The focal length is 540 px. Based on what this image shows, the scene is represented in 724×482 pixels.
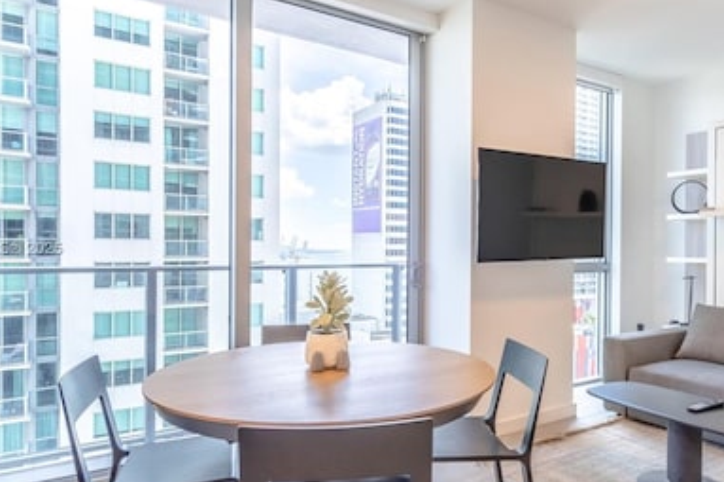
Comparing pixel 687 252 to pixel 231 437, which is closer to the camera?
pixel 231 437

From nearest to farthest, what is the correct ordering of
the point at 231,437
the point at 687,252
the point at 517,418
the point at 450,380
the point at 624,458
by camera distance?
the point at 231,437, the point at 450,380, the point at 624,458, the point at 517,418, the point at 687,252

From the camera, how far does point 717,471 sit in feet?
9.01

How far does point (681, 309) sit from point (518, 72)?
2796 millimetres

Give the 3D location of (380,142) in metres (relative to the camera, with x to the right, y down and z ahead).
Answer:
(0.16, -0.69, 3.81)

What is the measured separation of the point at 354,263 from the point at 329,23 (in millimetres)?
1617

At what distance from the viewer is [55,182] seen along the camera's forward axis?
2.99 meters

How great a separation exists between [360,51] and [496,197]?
4.92ft

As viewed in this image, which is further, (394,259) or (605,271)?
(605,271)

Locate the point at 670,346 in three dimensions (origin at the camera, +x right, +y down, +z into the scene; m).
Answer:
(2.35, 0.81, 3.80)

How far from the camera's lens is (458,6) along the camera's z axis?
138 inches

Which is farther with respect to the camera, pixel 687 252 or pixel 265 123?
pixel 687 252

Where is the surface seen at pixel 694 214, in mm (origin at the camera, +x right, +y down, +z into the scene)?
(2696, -213, 4031)

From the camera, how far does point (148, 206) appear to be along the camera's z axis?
3244 mm

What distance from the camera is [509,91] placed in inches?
138

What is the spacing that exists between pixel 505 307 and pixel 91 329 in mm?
2502

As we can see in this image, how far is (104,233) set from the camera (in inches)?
125

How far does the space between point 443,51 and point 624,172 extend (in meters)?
2.28

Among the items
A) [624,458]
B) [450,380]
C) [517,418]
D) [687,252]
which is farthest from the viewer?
[687,252]

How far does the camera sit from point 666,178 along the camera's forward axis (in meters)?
4.77

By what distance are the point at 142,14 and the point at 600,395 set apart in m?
3.33

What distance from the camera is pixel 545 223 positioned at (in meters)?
3.48

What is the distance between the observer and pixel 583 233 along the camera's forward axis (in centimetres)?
365
